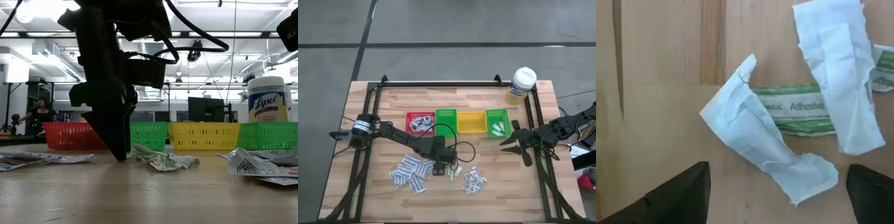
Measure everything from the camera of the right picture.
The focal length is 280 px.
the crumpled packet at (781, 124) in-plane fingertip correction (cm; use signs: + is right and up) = -0.1, +1.9
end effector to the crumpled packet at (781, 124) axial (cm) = 0.6
